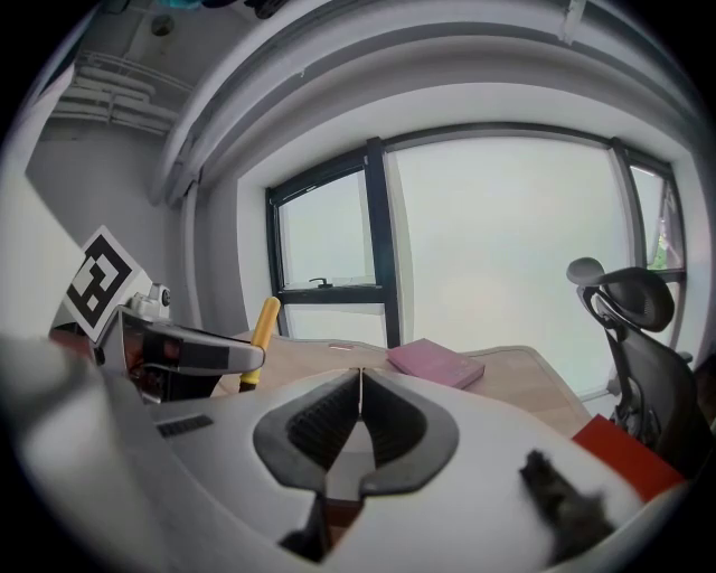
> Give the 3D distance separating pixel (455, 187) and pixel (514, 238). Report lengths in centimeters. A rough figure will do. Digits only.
40
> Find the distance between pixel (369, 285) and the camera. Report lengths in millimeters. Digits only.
956
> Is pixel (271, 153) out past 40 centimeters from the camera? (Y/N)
Y.
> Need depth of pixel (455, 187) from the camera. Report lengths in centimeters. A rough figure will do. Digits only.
76
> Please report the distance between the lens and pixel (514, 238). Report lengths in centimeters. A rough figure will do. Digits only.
67
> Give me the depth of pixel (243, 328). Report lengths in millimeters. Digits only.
1059
